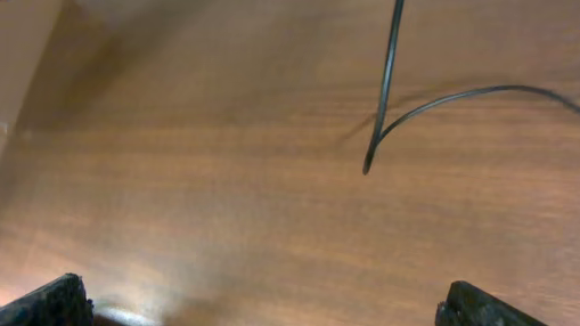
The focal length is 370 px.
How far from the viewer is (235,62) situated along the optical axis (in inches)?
22.70

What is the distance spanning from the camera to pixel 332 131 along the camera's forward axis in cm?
46.0

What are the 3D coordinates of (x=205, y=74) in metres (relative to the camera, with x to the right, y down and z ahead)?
(-0.139, -0.145, 0.599)

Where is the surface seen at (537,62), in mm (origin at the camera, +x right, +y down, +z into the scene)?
(249, -102, 385)

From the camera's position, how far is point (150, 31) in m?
0.714

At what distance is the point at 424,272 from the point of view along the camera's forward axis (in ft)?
1.196

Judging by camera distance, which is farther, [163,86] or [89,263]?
[163,86]

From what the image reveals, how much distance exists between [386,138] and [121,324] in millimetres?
434

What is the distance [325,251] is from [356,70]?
9.00 inches

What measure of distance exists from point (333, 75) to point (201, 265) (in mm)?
301

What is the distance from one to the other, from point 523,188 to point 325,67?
268 mm

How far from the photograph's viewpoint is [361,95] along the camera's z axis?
459mm

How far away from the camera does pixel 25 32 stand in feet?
2.855

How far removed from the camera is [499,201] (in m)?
0.358

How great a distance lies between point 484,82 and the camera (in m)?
0.400

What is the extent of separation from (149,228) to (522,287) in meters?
0.459

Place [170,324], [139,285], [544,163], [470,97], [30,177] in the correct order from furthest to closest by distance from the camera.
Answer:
[30,177] > [139,285] > [170,324] > [470,97] > [544,163]

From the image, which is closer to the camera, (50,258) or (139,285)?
(139,285)

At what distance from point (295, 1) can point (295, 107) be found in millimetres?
186

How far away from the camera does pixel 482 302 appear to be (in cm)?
8.2

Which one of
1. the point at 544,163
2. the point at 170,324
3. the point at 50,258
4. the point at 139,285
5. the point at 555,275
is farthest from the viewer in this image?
the point at 50,258

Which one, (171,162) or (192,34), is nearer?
(171,162)

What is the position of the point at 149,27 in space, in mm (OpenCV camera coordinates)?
(-280, -270, 719)
